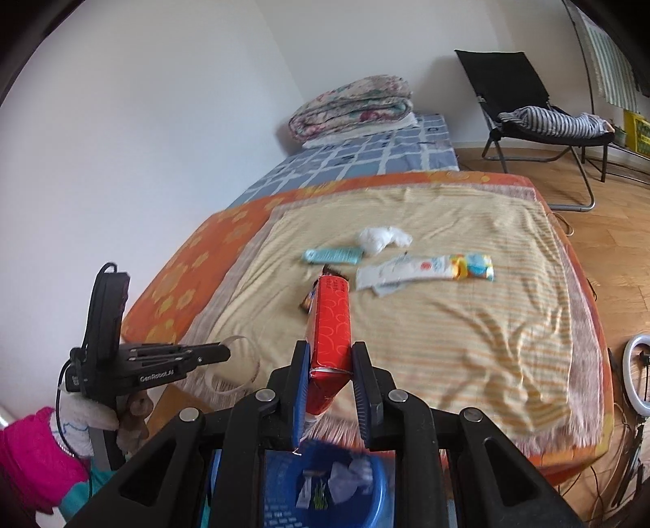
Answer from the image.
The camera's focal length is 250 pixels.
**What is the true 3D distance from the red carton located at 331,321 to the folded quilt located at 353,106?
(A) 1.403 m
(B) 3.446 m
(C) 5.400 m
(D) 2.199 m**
A

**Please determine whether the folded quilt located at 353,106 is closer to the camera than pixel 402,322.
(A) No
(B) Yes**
A

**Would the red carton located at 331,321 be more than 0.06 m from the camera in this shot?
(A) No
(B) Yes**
B

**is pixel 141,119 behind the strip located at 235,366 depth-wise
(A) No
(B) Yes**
B

